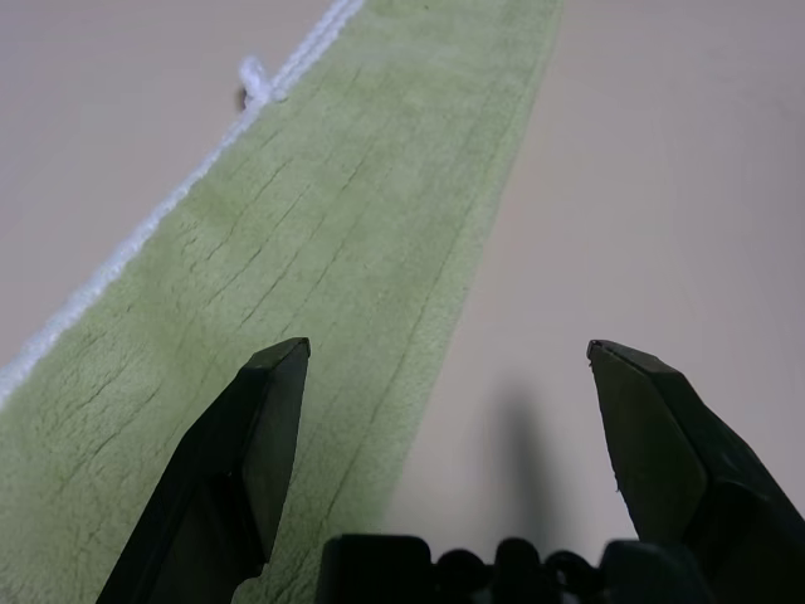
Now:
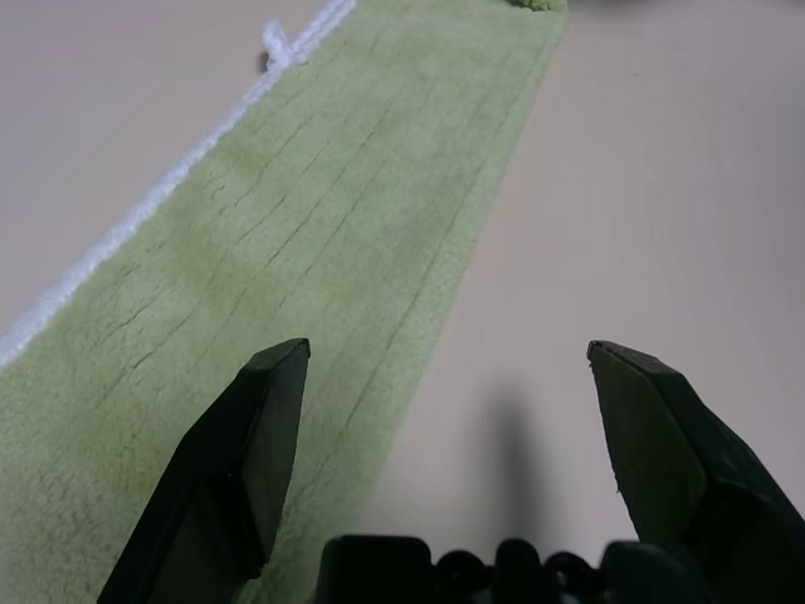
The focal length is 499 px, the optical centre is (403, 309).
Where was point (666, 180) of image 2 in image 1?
[672, 202]
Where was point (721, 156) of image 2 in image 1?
[730, 174]
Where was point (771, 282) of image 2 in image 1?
[791, 311]
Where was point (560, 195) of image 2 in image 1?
[560, 224]
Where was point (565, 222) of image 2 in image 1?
[566, 253]
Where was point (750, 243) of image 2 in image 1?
[766, 268]
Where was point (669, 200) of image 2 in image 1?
[677, 224]
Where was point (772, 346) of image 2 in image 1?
[796, 383]
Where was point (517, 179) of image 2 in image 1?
[514, 208]
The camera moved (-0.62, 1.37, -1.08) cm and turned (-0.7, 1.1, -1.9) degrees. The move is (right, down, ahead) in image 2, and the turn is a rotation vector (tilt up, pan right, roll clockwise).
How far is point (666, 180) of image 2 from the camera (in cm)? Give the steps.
Match in image 1: (672, 202)
Lens distortion: small
With the camera's turn undone = (672, 202) rotated by (0.7, -1.1, 1.9) degrees = (664, 205)
Shift in y = 205 - 180 = 25 px
Pixels from centre = 205 - 309 = -104 px
Depth = (focal length * move down - pixels from centre * move ahead) / shift = (499 * 1.37 - (-104) * (-1.08)) / 25 = (683.63 - 112.32) / 25 = 571.31 / 25 = 22.9 cm
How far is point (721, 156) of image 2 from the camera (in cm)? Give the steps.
Match in image 1: (730, 174)
Lens distortion: small
With the camera's turn undone = (730, 174) rotated by (0.7, -1.1, 1.9) degrees = (722, 180)
Shift in y = 180 - 156 = 24 px
Pixels from centre = 180 - 309 = -129 px
Depth = (focal length * move down - pixels from centre * move ahead) / shift = (499 * 1.37 - (-129) * (-1.08)) / 24 = (683.63 - 139.32) / 24 = 544.31 / 24 = 22.7 cm
